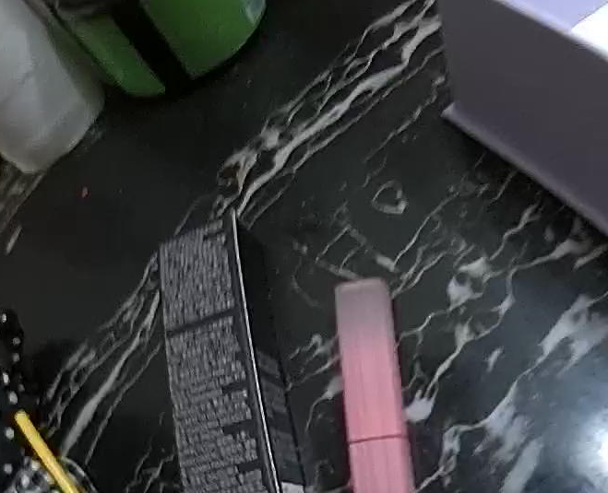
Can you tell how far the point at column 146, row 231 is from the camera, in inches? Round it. about 8 in
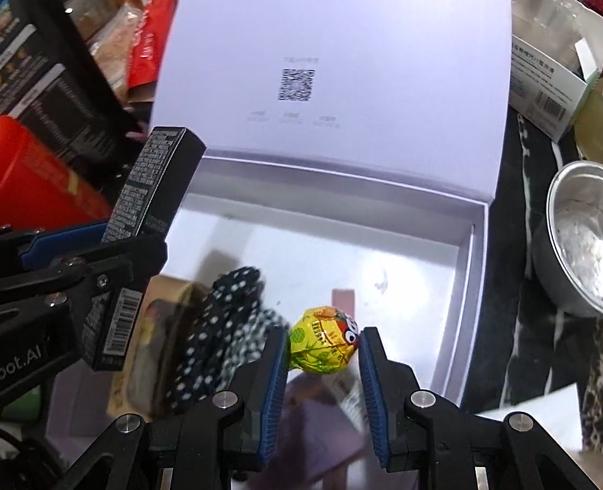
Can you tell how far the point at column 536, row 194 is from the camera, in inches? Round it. about 8 in
